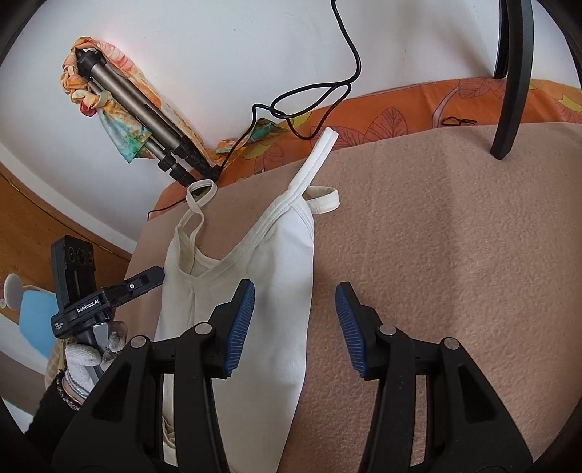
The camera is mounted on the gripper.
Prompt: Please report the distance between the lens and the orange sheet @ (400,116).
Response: 16.8 cm

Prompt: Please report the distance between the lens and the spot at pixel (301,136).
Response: 22.4 cm

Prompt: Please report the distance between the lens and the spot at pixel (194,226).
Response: 26.1 cm

